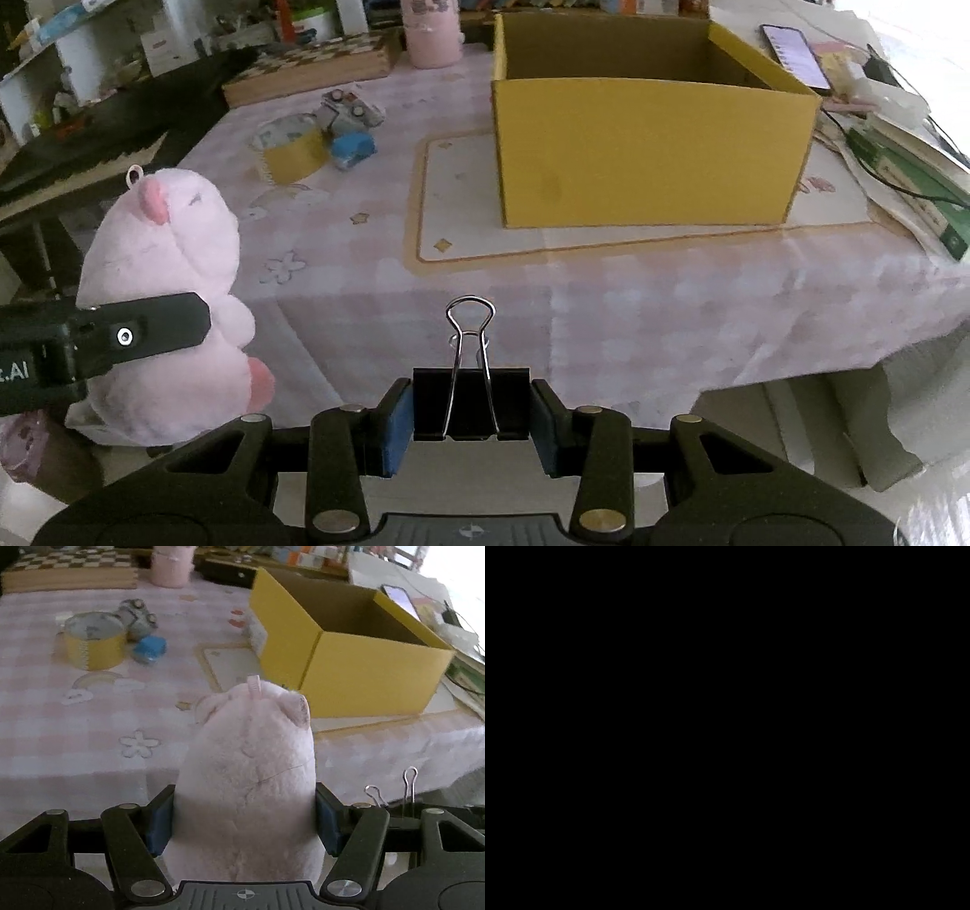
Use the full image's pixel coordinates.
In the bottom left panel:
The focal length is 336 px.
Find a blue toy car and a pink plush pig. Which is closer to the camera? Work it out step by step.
Blue toy car: at (150, 649), depth: about 41.0 cm
Pink plush pig: at (246, 782), depth: about 11.7 cm
Comparison: 11.7 < 41.0
Closer to the camera: pink plush pig
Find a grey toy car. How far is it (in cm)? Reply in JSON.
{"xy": [137, 617], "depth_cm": 43.3}
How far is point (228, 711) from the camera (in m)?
0.13
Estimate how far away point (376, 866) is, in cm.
6.7
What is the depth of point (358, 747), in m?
0.40
